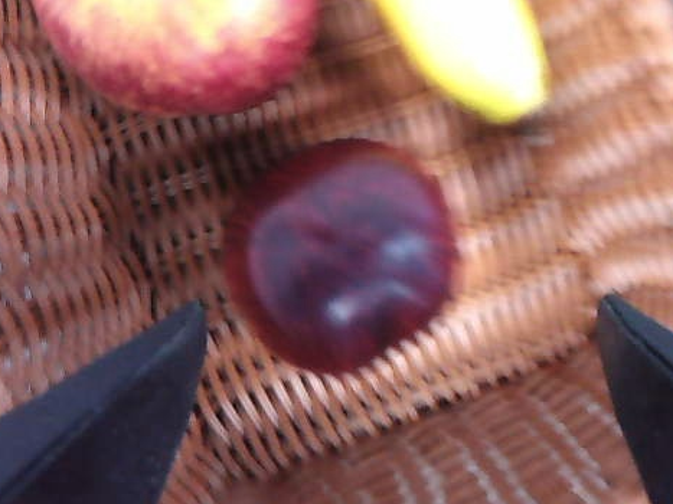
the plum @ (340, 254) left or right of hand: left
